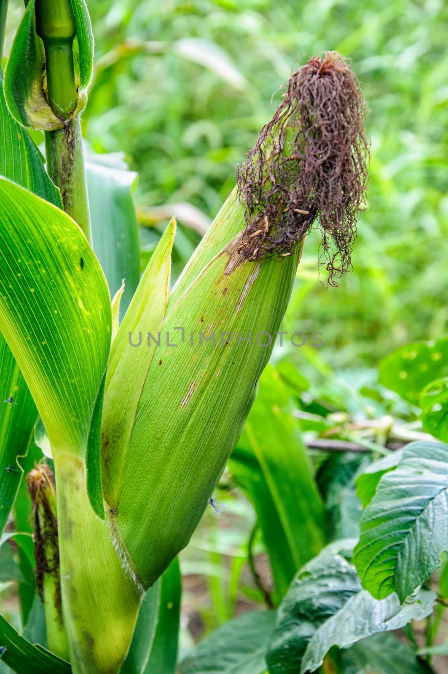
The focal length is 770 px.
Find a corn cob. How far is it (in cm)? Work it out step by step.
Location: (237, 312)
Endpoints: (127, 563), (346, 65)
Apparent size = √((346 - 127)² + (563 - 65)²) = 544 px
Real size ≈ 26.2 cm
Distance from the camera = focal length × real size / apparent size = 770 × 26.2 / 544 = 37.1 cm
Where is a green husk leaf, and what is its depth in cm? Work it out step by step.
Location: (197, 402)
Endpoints: (138, 571), (237, 237)
Apparent size = √((237 - 138)² + (571 - 237)²) = 348 px
Real size ≈ 16.9 cm
Distance from the camera = focal length × real size / apparent size = 770 × 16.9 / 348 = 37.4 cm
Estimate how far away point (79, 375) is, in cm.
36.0
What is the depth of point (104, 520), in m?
0.374
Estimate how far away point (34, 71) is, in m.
0.345
